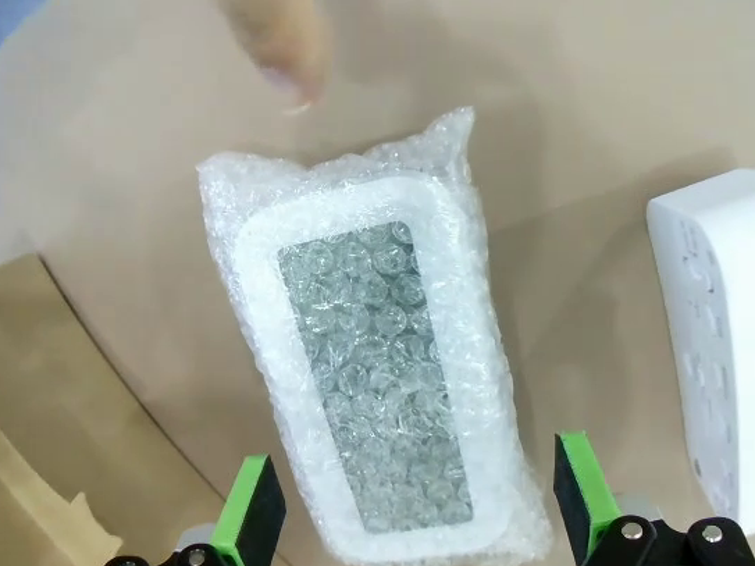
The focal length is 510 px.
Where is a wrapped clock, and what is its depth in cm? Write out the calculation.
Position in the image: (378, 391)
Opposite edges: (265, 379), (497, 336)
Size in the image = sqrt((497 - 265)**2 + (379 - 336)**2) = 236 px
Actual size ~ 7.4 cm
Depth = focal length * actual size / size in the image = 510 * 7.4 / 236 = 16.0 cm
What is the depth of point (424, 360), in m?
0.152
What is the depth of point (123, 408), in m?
0.218
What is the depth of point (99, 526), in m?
0.163
